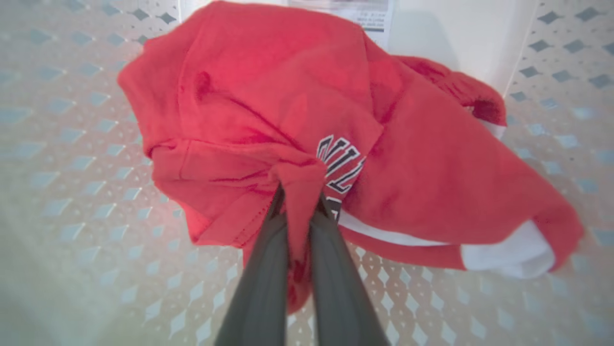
Which has the lower depth value, the spot at pixel (79, 245) or the spot at pixel (424, 16)?

spot at pixel (79, 245)

I want to know how far the spot at pixel (113, 75) is from the camera. Give it in inches.

4.6

Hey, which is nearer the camera, the spot at pixel (88, 229) or the spot at pixel (141, 177)?

spot at pixel (88, 229)

How far off is the spot at pixel (119, 162) from whoever took this picture, in inches?

4.9

Work out how far the spot at pixel (135, 204) is from the camera's viewpoint. Give it in inches.

5.1

From the spot at pixel (135, 204), how far is the spot at pixel (88, 229), in inches?

1.0

